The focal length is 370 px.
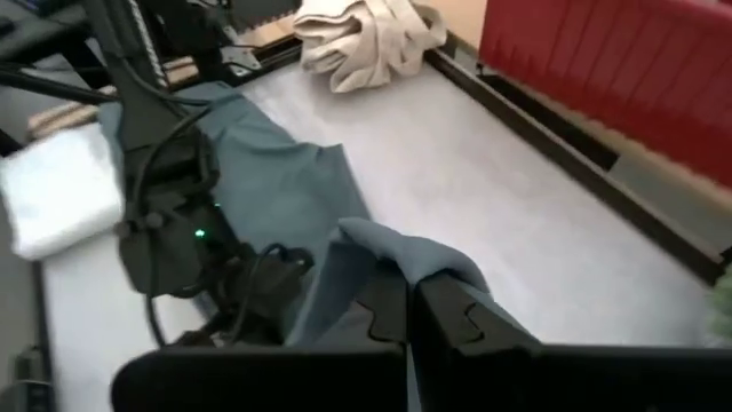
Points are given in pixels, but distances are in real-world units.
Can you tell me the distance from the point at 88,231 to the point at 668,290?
796 millimetres

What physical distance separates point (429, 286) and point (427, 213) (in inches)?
18.35

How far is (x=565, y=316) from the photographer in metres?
0.442

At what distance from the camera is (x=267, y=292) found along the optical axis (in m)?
0.373

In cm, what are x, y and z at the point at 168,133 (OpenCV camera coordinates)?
(-18.6, -6.9, 34.6)

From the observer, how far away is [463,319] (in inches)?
2.59

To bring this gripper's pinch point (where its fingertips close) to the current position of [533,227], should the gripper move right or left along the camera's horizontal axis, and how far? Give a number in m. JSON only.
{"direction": "right", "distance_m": 0.221}

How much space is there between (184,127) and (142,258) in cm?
12.7

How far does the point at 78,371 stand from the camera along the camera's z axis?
45.4 centimetres

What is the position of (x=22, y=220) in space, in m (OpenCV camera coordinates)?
(-0.513, 0.019, 0.546)

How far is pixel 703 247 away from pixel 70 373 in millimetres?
812

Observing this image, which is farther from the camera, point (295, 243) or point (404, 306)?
point (295, 243)

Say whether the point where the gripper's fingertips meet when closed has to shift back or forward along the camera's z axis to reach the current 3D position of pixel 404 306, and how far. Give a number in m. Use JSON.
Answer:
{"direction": "back", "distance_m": 0.037}

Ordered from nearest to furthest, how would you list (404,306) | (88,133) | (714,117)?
(404,306) < (714,117) < (88,133)

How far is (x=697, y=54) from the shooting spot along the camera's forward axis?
0.419m

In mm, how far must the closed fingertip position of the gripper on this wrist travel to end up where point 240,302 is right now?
302

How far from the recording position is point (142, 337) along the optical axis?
0.471 m

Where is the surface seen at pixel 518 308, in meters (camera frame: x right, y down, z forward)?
(0.186, 0.124, 0.453)

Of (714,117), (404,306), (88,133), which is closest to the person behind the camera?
(404,306)

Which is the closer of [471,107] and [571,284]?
[571,284]

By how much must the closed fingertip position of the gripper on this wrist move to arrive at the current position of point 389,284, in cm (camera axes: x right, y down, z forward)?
(-0.6, -0.2, -2.8)

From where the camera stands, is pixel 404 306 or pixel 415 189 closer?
pixel 404 306

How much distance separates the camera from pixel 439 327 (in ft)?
0.216

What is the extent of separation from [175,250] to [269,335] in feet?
0.507

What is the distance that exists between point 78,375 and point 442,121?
63.0 centimetres

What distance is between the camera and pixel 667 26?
0.424 metres

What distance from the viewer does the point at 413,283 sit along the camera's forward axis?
0.276 ft
